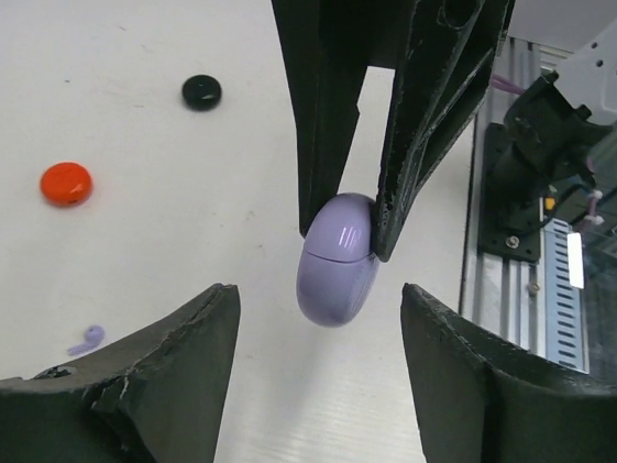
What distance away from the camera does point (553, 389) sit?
58mm

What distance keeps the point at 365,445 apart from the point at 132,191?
34.6cm

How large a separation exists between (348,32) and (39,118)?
0.49m

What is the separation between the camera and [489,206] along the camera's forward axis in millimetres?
494

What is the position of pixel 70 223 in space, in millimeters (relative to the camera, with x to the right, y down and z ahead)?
(-243, -8, 443)

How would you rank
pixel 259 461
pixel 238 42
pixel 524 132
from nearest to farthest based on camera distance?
pixel 259 461 < pixel 524 132 < pixel 238 42

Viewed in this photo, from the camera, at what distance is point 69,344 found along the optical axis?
0.38 metres

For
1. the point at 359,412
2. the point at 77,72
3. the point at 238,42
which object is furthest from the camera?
the point at 238,42

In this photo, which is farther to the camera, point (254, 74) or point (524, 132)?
point (254, 74)

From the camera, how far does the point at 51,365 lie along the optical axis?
0.37 m

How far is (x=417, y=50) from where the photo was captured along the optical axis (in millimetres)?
115

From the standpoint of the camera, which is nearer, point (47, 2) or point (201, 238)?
point (201, 238)

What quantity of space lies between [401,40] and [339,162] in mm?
53

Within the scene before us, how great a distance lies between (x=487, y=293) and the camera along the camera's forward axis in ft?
1.47

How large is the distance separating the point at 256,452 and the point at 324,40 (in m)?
0.33

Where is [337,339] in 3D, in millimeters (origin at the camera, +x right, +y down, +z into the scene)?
(27, 103, 408)

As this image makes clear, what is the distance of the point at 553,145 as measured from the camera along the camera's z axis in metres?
0.40

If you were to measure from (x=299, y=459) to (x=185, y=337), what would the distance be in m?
0.30

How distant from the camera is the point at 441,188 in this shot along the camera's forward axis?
0.51m

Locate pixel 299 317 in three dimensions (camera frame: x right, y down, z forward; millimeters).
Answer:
(-8, 83, 415)

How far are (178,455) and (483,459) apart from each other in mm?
64

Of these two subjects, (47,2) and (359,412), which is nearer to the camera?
(359,412)

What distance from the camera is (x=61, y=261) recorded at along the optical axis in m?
0.42
